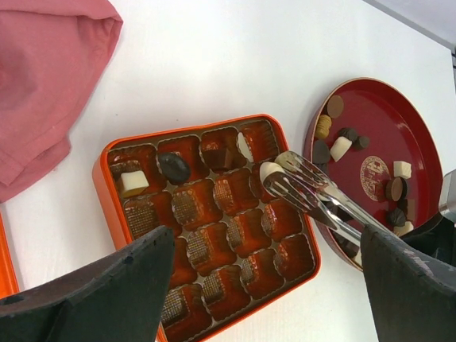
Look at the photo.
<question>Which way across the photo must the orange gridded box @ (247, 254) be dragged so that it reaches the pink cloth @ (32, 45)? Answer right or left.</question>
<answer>left</answer>
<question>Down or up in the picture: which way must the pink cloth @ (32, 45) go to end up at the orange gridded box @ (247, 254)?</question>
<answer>down</answer>
